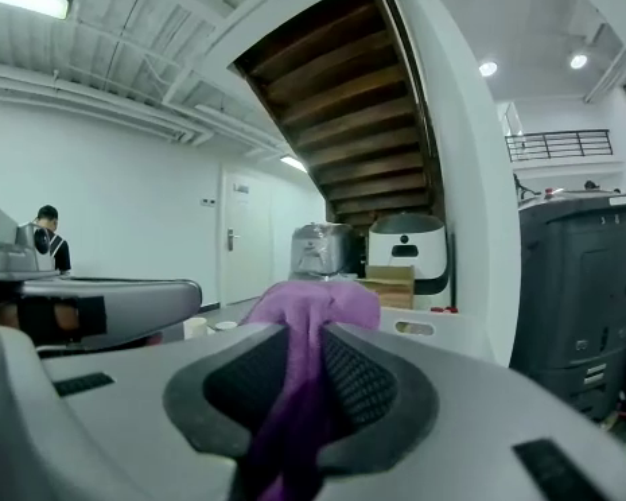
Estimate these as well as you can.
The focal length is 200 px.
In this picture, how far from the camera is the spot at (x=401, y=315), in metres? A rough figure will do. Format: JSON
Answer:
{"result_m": 0.4}
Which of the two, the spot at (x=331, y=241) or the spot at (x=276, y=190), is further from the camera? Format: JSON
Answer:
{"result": "spot at (x=276, y=190)"}
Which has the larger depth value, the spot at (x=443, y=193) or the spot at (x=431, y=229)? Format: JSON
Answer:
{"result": "spot at (x=443, y=193)"}
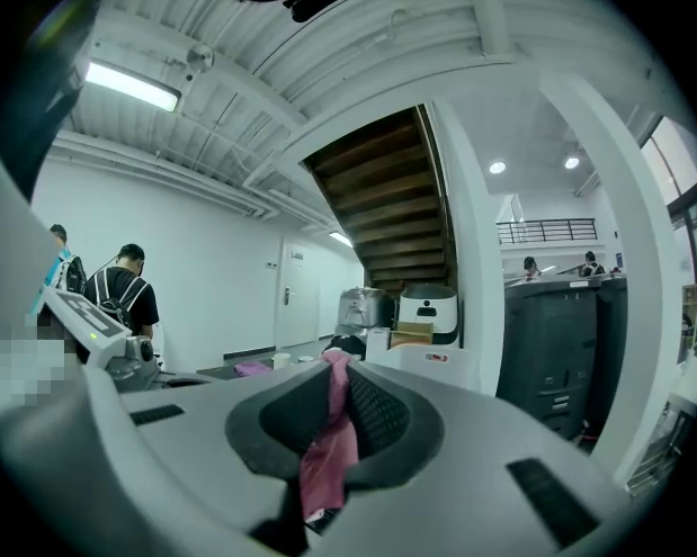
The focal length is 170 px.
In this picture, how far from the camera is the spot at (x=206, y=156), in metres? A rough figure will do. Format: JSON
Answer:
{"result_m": 1.4}
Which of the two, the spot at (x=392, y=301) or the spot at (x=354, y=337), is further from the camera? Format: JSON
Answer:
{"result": "spot at (x=392, y=301)"}
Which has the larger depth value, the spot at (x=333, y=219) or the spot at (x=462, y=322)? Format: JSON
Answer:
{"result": "spot at (x=333, y=219)"}
